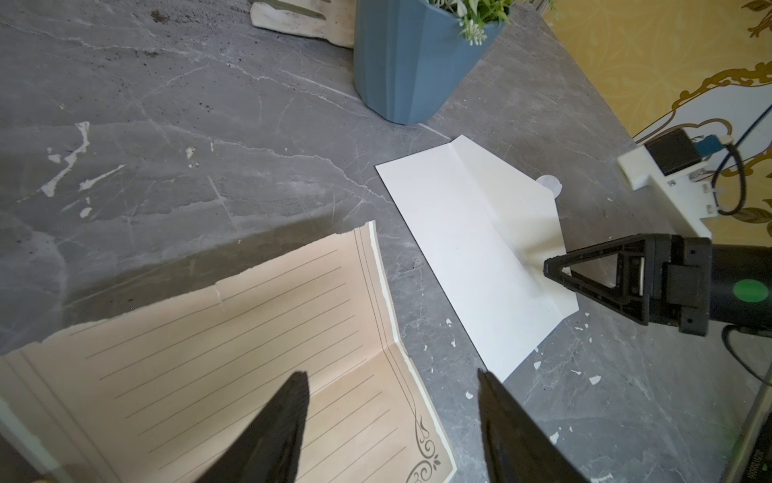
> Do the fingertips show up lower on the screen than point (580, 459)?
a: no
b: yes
a
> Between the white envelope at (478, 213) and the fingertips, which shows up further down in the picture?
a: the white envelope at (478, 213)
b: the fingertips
b
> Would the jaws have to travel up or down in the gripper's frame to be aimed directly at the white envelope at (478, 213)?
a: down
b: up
a
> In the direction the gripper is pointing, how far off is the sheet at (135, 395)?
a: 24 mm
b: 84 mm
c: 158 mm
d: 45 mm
a
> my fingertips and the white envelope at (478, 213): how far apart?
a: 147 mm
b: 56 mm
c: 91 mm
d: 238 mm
d
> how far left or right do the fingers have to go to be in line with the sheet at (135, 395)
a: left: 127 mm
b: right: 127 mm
a
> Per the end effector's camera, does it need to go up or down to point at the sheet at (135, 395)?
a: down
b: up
a
